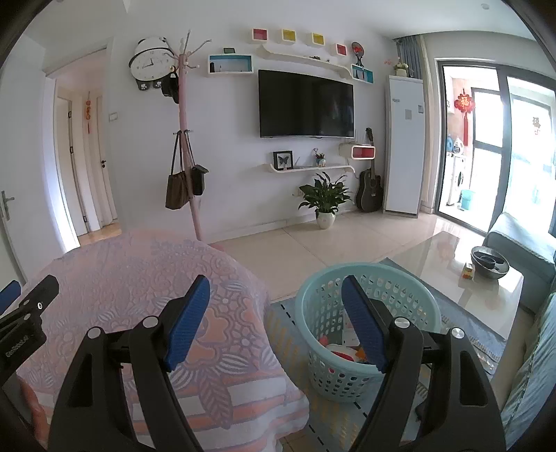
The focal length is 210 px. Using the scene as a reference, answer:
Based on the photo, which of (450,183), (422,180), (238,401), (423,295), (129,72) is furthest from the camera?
(450,183)

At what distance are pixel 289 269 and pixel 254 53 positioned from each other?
1.828m

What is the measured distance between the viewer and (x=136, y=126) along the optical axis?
1.267 metres

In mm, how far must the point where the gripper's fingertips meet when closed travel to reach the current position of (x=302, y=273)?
1376

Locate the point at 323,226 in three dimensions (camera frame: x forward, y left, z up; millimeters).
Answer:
(2059, -442, 1)

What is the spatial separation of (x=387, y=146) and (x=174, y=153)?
227.9cm

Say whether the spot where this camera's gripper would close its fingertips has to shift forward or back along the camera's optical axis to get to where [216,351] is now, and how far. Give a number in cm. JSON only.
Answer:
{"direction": "forward", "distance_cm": 4.7}

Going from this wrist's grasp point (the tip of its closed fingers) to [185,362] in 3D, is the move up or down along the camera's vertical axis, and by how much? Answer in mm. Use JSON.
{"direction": "down", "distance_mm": 94}

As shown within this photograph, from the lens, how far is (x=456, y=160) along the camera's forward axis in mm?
2329

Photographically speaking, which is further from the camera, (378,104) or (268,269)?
(378,104)

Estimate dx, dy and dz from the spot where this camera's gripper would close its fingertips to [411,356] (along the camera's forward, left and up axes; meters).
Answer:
(-0.080, -0.042, -0.006)

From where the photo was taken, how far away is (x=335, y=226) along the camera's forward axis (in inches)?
83.07

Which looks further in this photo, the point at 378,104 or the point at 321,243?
the point at 378,104

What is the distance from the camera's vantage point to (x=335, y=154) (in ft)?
6.919

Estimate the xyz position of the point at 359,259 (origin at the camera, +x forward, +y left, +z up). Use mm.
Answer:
(1566, -628, -260)

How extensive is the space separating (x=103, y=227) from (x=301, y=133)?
301.8 cm

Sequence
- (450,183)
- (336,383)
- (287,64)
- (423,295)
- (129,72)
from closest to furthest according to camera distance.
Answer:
(336,383) → (423,295) → (129,72) → (287,64) → (450,183)

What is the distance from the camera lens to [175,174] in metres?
1.407

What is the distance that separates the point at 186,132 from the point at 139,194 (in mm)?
648

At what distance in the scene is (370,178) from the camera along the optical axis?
2324 millimetres

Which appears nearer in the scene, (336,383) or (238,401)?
(238,401)

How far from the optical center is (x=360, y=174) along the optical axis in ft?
7.595

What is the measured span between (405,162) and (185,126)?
2262mm

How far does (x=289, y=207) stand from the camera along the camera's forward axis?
2097 mm

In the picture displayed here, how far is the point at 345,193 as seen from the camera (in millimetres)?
2317

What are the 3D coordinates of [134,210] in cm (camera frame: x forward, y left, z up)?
(149.3, 119.0, 13.1)

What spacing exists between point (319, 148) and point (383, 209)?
1.143 m
